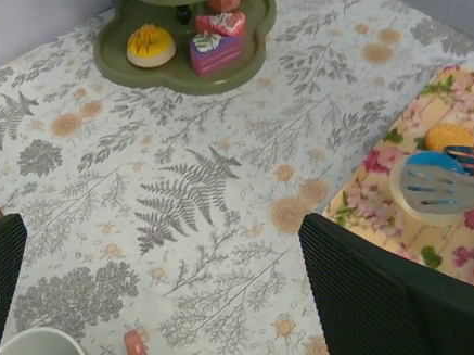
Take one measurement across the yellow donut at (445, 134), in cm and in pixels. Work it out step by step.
Physical span ~ 5.1 cm
Edges: (424, 139), (470, 132)
Span in pixels = sqrt((470 - 424)**2 + (139 - 132)**2) = 47 px
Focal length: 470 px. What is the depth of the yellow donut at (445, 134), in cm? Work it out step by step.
Distance = focal length * physical span / span in pixels = 470 * 5.1 / 47 = 51.0 cm
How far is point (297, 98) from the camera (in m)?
0.596
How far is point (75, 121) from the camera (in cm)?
62.5
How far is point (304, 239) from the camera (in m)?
0.149
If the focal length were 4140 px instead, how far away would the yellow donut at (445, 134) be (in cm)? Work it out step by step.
Distance = focal length * physical span / span in pixels = 4140 * 5.1 / 47 = 449.2 cm
